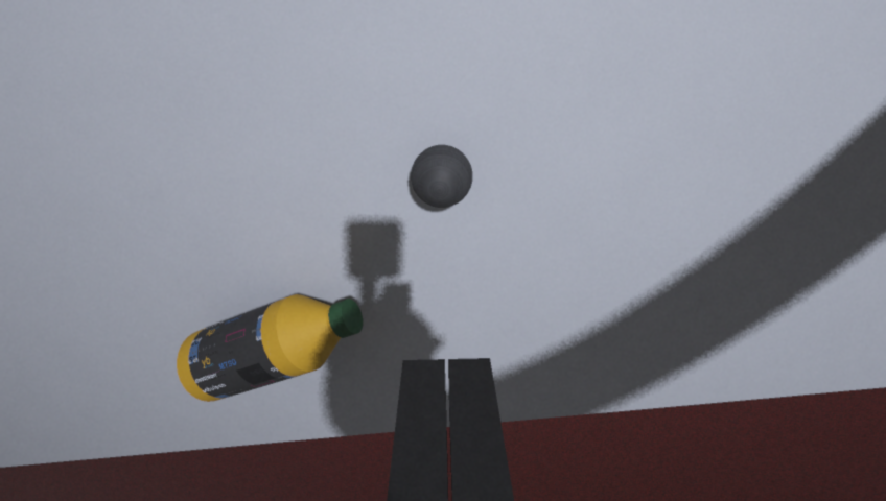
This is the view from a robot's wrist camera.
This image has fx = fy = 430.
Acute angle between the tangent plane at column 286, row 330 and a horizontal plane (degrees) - 55°
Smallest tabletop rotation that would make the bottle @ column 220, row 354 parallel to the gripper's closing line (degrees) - 25°
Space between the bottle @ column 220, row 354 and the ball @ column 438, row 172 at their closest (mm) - 114 mm
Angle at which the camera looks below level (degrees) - 56°
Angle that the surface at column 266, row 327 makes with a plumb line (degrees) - 31°
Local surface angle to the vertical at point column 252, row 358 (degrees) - 66°
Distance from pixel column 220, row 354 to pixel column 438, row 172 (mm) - 242 mm
